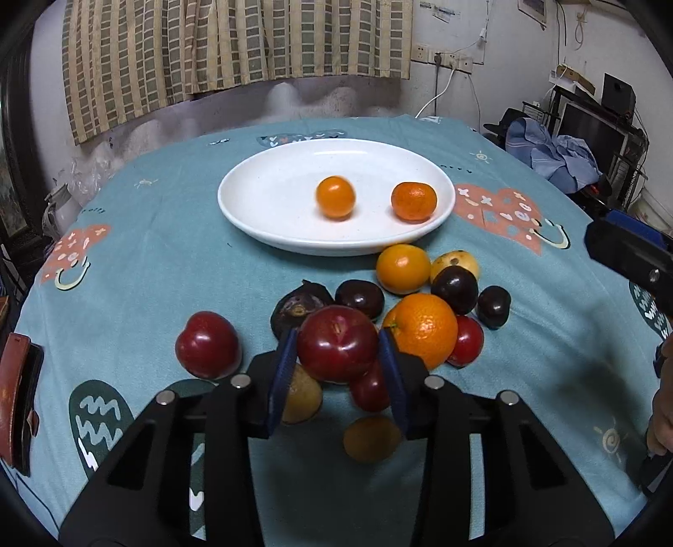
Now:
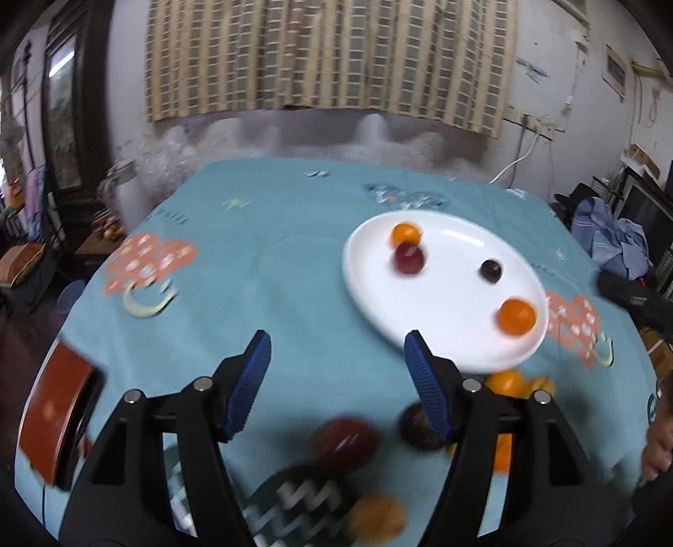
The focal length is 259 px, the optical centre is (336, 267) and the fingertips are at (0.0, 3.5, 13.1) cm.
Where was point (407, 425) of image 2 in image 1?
[275, 317]
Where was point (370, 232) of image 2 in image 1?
[249, 167]
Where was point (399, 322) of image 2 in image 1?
[275, 230]
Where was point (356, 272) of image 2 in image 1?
[230, 198]
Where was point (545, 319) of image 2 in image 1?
[450, 198]
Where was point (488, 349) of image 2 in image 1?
[383, 237]
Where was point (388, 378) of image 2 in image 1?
[263, 279]
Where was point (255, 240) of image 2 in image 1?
[157, 204]
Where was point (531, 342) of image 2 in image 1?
[433, 219]
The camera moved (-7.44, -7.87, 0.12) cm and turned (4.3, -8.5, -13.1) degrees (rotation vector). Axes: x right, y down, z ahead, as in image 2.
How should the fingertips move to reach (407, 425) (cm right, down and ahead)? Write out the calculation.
Same point in image 1: (275, 317)
Lens distortion: too large to triangulate
Depth ≈ 15.7 cm
Right of the camera ≈ 5.2 cm
Down from the camera ≈ 11.5 cm
From the fingertips = (right, down, depth) - fingertips = (5.2, 11.5, 15.7) - (0.0, 3.5, 13.1) = (5.2, 8.0, 2.6) cm
Is that point where the fingertips would close? no
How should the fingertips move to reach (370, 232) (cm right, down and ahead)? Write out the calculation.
Same point in image 1: (249, 167)
Lens distortion: too large to triangulate
Depth ≈ 32.1 cm
Right of the camera = (x - centre x) × depth / focal length = (370 - 336) × 32.1 / 259 = 4.2 cm
Down from the camera = (y - centre y) × depth / focal length = (232 - 267) × 32.1 / 259 = -4.3 cm
From the fingertips = (right, down, depth) - fingertips = (4.2, -4.3, 32.1) - (0.0, 3.5, 13.1) = (4.2, -7.8, 19.0) cm
Is that point where the fingertips would close? no
